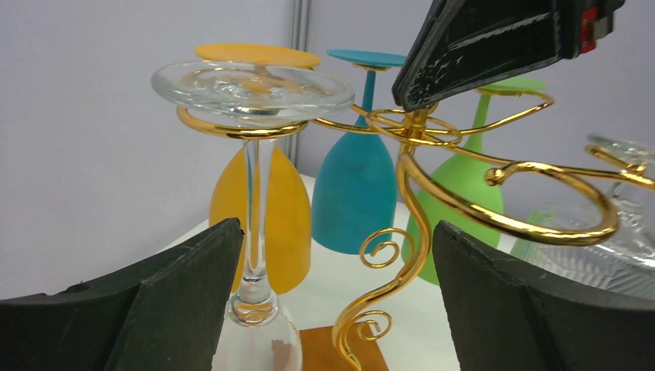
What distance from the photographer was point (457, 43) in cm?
17.2

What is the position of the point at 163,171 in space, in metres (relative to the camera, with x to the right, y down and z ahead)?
(-0.274, -0.022, 0.536)

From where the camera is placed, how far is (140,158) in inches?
19.30

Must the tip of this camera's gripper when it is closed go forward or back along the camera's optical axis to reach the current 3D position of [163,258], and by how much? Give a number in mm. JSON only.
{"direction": "back", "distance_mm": 53}

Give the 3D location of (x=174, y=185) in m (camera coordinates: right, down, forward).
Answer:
(-0.271, -0.001, 0.567)

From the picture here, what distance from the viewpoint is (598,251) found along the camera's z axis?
0.156m

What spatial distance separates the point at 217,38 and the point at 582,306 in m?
0.635

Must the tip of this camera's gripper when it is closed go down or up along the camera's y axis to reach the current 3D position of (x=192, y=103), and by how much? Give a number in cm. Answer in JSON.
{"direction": "up", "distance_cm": 4.5}

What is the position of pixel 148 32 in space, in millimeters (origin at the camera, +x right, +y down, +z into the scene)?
(-251, -208, 450)

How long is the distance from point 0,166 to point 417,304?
0.535 meters

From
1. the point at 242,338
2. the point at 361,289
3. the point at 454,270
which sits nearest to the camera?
the point at 454,270

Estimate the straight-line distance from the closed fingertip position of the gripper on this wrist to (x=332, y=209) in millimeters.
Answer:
149

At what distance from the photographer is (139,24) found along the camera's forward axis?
0.434 metres

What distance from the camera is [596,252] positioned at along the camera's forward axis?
156 millimetres

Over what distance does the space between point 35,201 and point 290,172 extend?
336 mm

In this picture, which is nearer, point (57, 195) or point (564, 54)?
point (564, 54)

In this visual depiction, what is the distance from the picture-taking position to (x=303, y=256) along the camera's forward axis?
256 mm

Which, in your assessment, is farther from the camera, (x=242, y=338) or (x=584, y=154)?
(x=584, y=154)

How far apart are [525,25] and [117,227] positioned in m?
0.537

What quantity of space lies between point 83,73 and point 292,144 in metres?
0.555

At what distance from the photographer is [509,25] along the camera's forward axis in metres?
0.168

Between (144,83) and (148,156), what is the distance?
0.351 feet

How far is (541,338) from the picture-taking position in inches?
2.69

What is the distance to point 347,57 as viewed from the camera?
0.246 m

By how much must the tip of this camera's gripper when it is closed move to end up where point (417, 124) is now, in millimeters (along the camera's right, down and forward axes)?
(49, -54, 43)

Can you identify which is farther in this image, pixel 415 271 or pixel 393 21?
pixel 393 21

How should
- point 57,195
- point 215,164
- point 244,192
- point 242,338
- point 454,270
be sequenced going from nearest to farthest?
1. point 454,270
2. point 242,338
3. point 244,192
4. point 57,195
5. point 215,164
